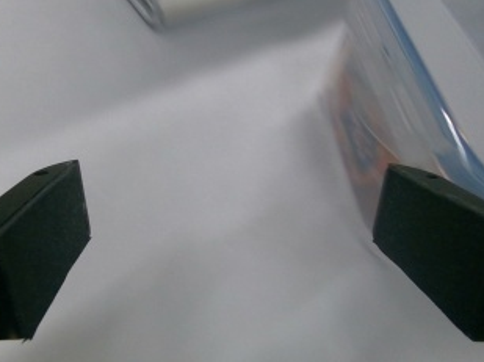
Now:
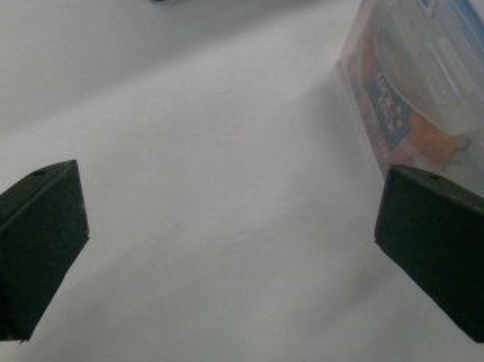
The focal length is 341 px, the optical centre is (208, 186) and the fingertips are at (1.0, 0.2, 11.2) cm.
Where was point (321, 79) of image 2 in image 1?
[304, 109]
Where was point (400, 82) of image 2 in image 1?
[368, 117]
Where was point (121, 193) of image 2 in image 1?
[121, 206]
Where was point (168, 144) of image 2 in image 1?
[166, 164]
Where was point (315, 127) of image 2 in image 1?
[298, 153]
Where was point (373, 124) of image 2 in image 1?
[348, 152]
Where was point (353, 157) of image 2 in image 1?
[331, 181]
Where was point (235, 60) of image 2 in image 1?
[227, 88]
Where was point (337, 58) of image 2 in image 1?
[318, 90]
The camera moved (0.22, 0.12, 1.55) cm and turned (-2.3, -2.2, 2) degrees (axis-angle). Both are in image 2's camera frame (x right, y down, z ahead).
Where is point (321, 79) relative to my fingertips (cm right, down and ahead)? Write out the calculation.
In image 1: (304, 109)
Lens distortion: small, but the shift is too small to rely on once the turn is undone
Depth by eye: about 17.2 cm
Right of the camera = (x - centre x) * depth / focal length = (321 - 208) * 17.2 / 341 = 5.7 cm
Down from the camera = (y - centre y) * depth / focal length = (79 - 186) * 17.2 / 341 = -5.4 cm
From the fingertips = (right, down, depth) - fingertips = (5.7, -5.4, 17.2) - (1.0, 0.2, 11.2) = (4.7, -5.6, 6.0) cm
Would closing now pinch that exact spot? no
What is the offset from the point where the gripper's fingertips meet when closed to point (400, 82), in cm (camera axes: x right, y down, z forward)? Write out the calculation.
In image 1: (368, 117)
Lens distortion: small
With the camera's turn undone = (368, 117) rotated by (2.3, 2.2, -2) degrees = (383, 95)
Shift in x = 383 - 400 = -17 px
Pixels from centre = 383 - 208 = 175 px
Depth = (focal length * move right - pixels from centre * move ahead) / shift = (341 * 0.22 - 175 * 1.55) / (-17) = (75.02 - 271.25) / (-17) = -196.23 / (-17) = 11.5 cm
Right of the camera = (x - centre x) * depth / focal length = (400 - 208) * 11.5 / 341 = 6.5 cm
Down from the camera = (y - centre y) * depth / focal length = (82 - 186) * 11.5 / 341 = -3.5 cm
From the fingertips = (right, down, depth) - fingertips = (6.5, -3.5, 11.5) - (1.0, 0.2, 11.2) = (5.5, -3.7, 0.3) cm
Would closing now pinch that exact spot? no
